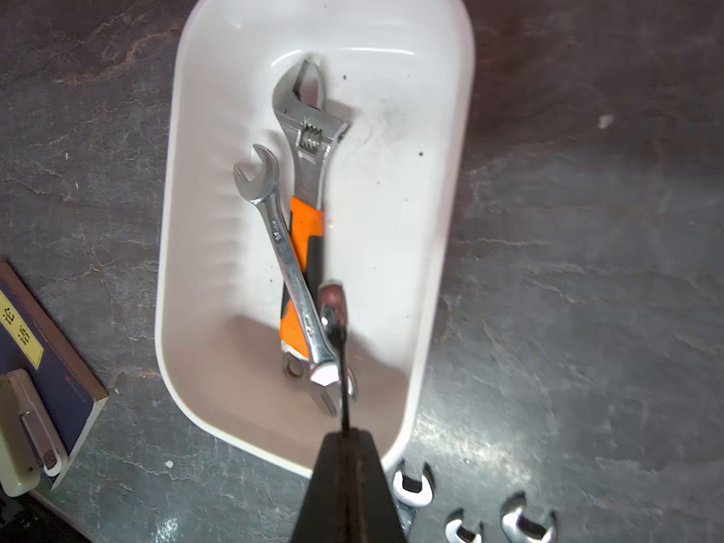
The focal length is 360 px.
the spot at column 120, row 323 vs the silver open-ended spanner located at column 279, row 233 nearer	The silver open-ended spanner located at column 279, row 233
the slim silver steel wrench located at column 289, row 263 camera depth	9.5 inches
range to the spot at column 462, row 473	9.5 inches
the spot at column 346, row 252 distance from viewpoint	9.7 inches
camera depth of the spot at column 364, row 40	8.6 inches
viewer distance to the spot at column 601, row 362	8.3 inches
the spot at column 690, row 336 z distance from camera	7.8 inches
